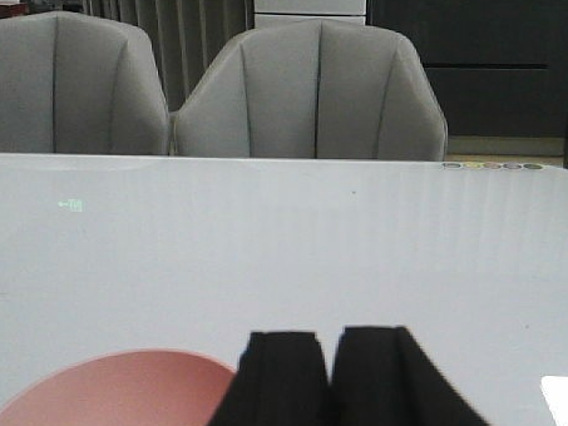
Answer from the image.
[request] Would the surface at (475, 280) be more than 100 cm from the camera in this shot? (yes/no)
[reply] No
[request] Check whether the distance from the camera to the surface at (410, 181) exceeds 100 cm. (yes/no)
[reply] No
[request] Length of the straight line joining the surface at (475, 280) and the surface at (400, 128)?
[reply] Roughly 55.8 cm
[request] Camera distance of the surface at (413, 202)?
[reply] Roughly 73.3 cm
